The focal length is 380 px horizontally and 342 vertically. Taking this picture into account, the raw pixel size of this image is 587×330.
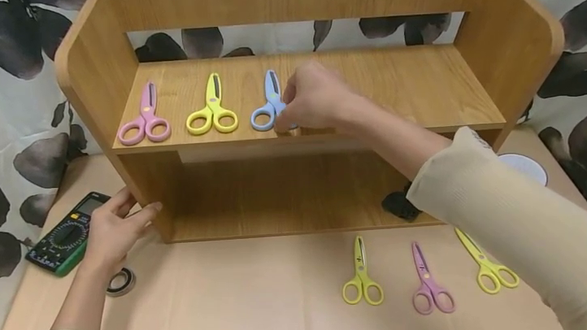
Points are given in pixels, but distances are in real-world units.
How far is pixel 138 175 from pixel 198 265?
7.86 inches

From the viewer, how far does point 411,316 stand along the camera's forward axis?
547 millimetres

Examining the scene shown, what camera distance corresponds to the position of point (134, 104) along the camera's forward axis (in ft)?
1.668

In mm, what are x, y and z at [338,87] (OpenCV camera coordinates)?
(41, -78, 355)

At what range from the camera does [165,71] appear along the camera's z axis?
56.5 cm

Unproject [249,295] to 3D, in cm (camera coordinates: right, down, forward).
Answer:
(-6.8, 22.6, 57.7)

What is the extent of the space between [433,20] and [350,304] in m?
0.508

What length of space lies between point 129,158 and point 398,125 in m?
0.370

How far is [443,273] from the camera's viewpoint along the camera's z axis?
23.46 inches

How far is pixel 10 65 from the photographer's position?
0.562 meters

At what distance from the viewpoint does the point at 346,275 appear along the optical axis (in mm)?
599

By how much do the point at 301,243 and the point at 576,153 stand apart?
55.5 centimetres

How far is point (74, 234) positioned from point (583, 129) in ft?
3.074

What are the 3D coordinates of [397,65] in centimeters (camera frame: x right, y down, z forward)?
(15.0, -15.8, 56.4)

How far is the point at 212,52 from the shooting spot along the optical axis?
0.625 meters

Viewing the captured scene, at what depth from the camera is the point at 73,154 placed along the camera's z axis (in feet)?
2.646

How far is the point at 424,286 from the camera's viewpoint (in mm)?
582

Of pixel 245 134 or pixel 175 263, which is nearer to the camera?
pixel 245 134

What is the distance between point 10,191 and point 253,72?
0.476 m
